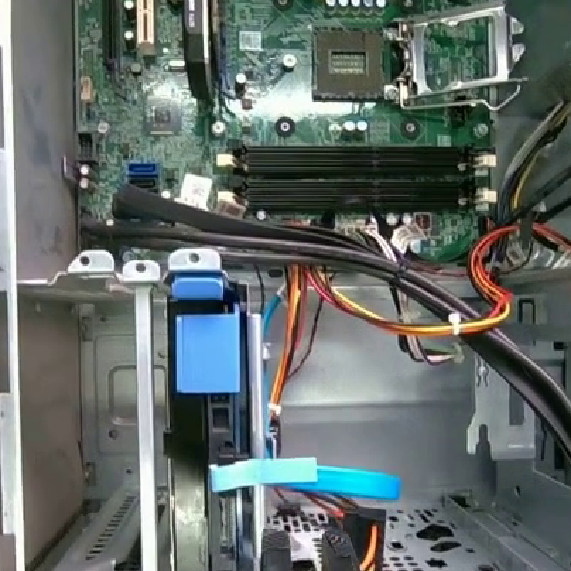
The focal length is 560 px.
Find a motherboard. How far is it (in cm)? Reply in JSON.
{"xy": [240, 102], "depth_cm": 32.7}
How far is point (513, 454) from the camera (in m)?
0.297
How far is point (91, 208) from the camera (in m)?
0.322
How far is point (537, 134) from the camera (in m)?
0.328
